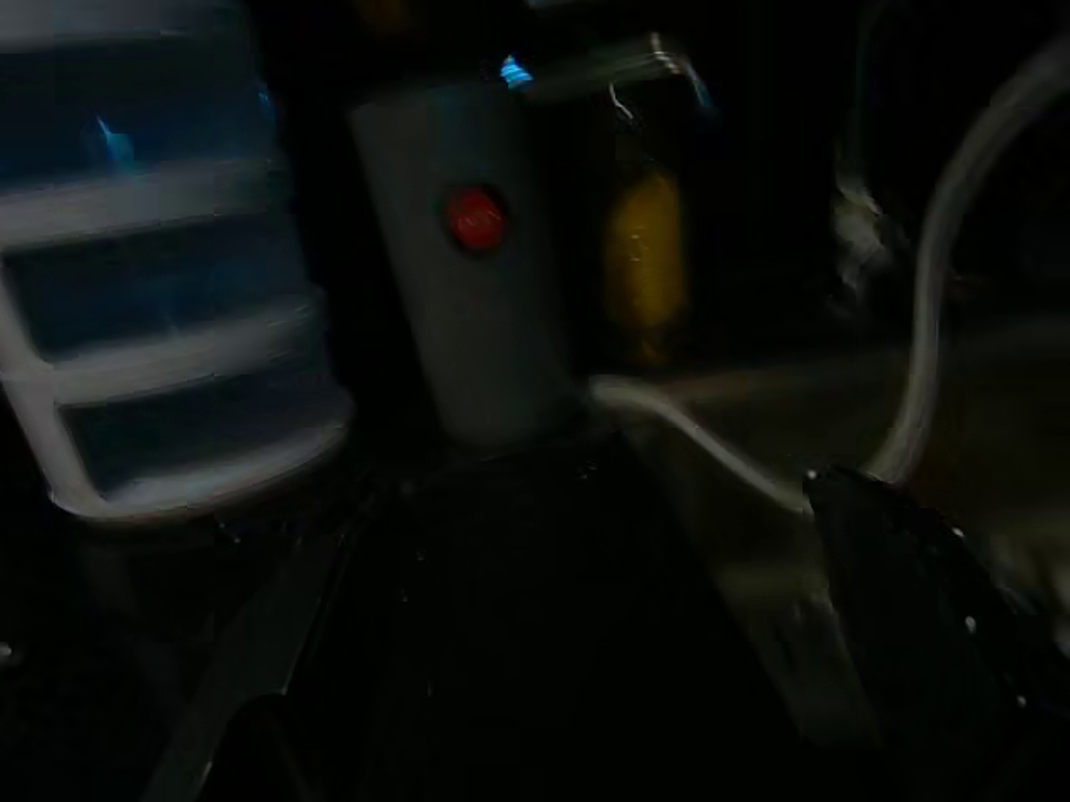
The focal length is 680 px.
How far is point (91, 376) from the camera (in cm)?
42.7
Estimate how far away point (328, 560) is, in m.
0.080
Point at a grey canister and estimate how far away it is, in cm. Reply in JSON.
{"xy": [477, 268], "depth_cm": 44.4}
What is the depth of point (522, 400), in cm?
48.3
